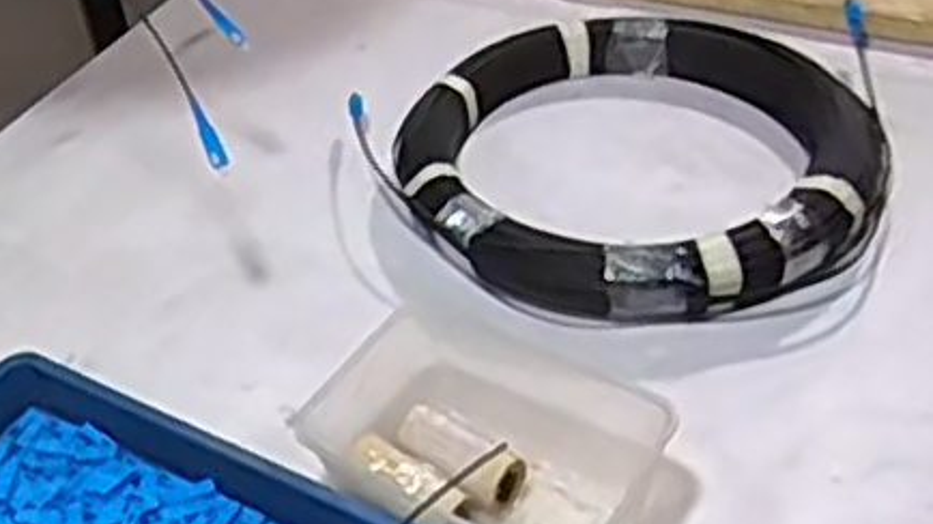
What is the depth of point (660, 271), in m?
0.885
